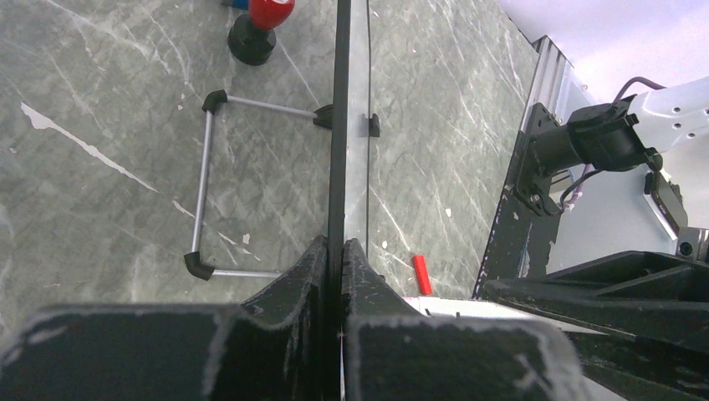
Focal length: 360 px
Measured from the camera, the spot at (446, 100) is 18.9 in away.
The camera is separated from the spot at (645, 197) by 29.8 in.
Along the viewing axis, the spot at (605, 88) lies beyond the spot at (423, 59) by 9.7 in.
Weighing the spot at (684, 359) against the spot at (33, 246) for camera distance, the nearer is the spot at (684, 359).
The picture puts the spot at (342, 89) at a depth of 5.5 in.
